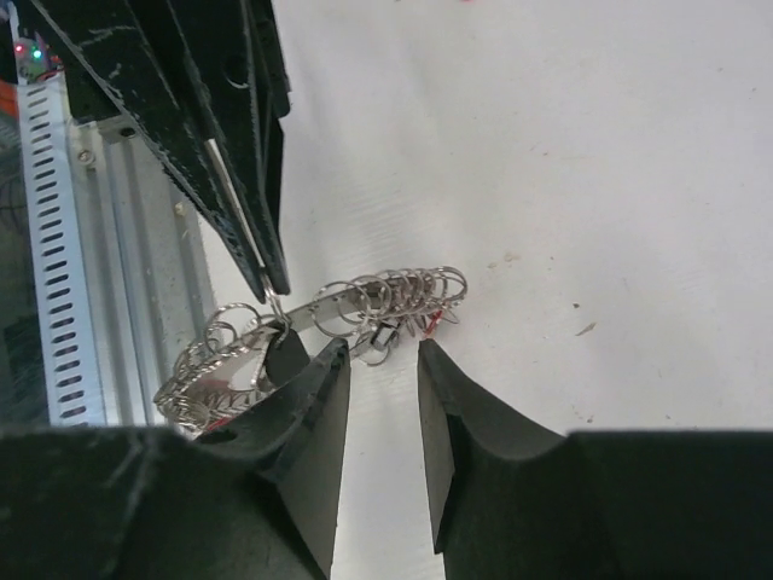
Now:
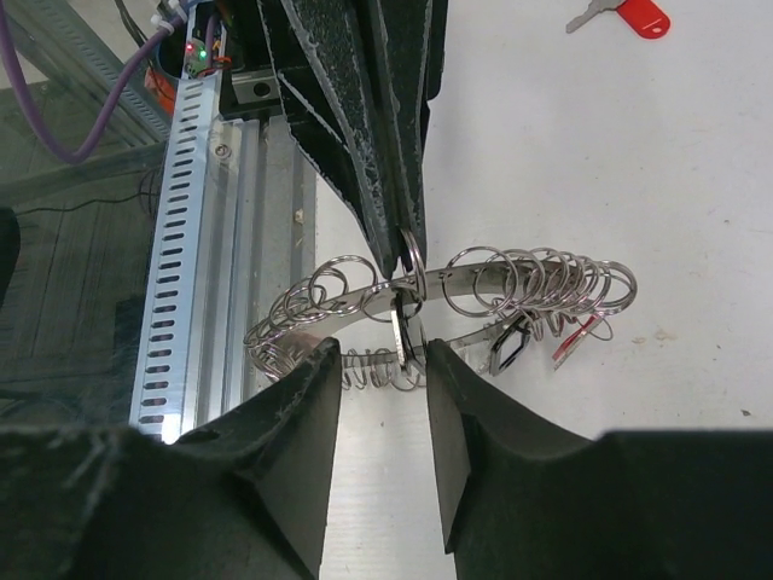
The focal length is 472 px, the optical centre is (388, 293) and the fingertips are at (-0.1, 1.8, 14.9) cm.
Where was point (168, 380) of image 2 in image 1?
[83, 388]
